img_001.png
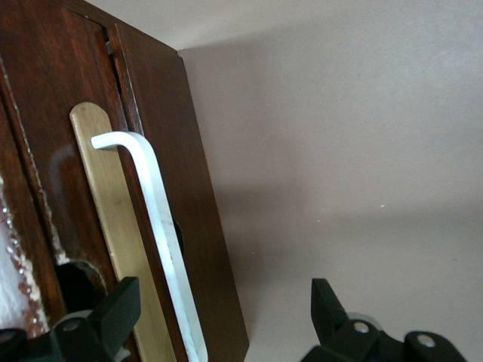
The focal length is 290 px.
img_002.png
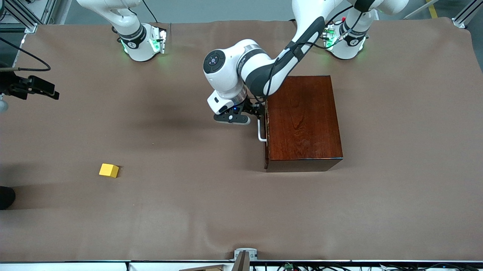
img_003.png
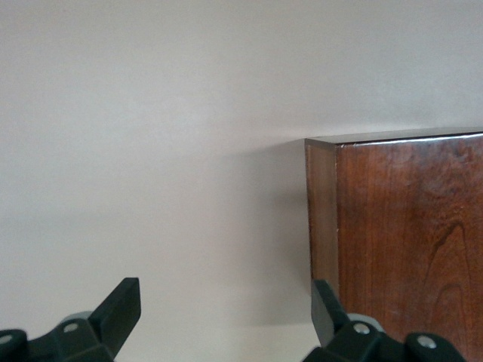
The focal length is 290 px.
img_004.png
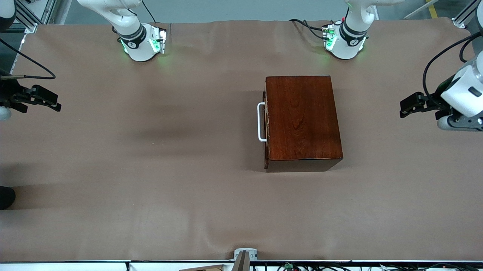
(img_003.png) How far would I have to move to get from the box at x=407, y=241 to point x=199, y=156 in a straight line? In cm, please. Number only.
38.6
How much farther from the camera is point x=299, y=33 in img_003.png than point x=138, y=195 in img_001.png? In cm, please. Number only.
33.7
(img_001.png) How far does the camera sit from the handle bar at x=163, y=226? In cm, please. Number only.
17.3
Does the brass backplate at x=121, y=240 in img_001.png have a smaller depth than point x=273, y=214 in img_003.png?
yes
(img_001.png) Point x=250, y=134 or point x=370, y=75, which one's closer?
point x=370, y=75
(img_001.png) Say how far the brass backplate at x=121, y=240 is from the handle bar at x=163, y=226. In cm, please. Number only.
3.0
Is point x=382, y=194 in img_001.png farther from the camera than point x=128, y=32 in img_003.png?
no
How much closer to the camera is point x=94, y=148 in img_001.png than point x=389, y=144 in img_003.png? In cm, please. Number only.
19.2
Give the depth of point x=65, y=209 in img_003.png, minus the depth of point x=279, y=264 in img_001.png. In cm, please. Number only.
28.3
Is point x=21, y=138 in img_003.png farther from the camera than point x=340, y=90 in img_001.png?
yes
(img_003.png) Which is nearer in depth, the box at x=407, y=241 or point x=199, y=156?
box at x=407, y=241
